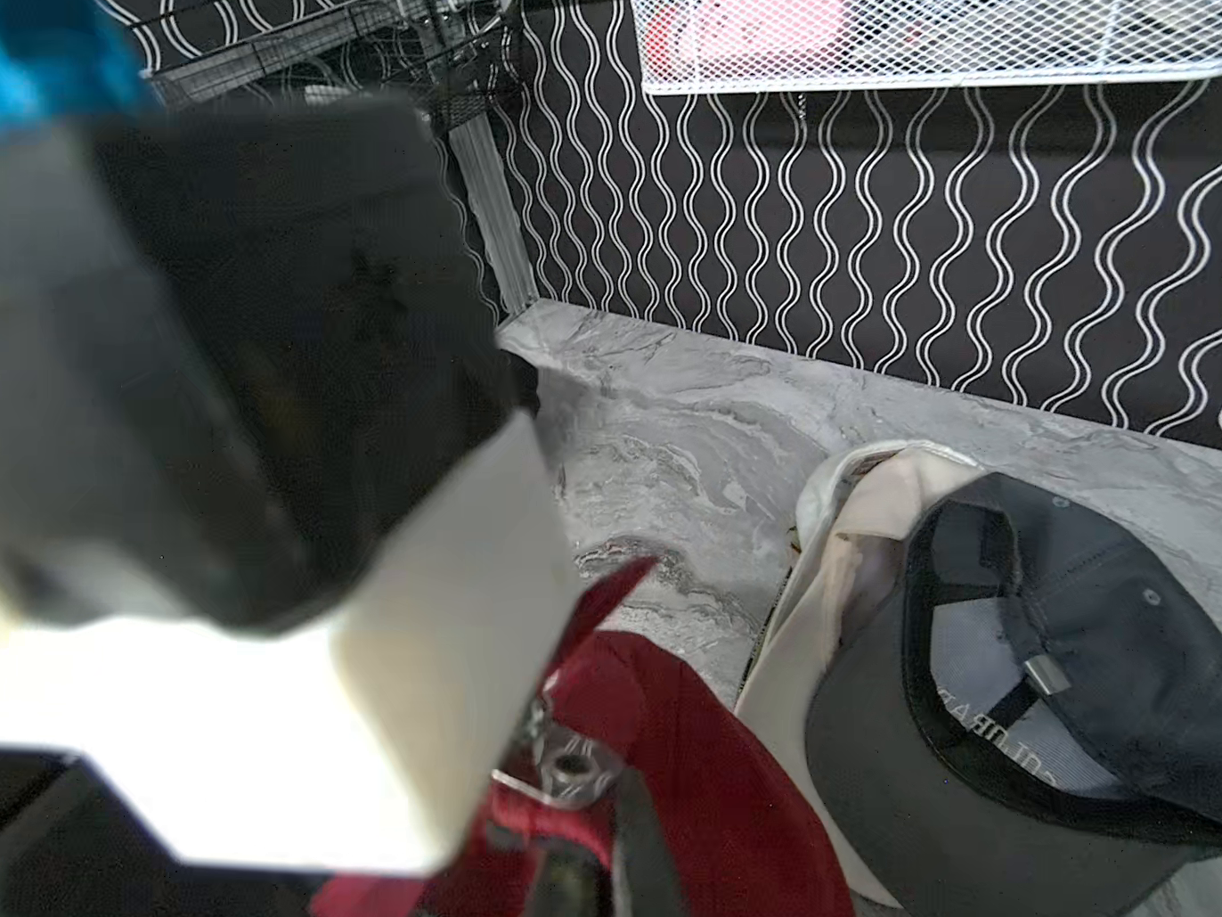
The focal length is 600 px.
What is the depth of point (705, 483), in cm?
61.3
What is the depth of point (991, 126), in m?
0.510
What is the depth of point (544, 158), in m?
0.826
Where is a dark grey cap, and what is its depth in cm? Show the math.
Pixel: (1037, 738)
Edges: (861, 856), (1190, 597)
Apparent span = sqrt((1190 - 861)^2 + (856 - 597)^2) = 419 px
Real span: about 23.1 cm
Distance = focal length * real span / apparent span = 600 * 23.1 / 419 = 33.1 cm
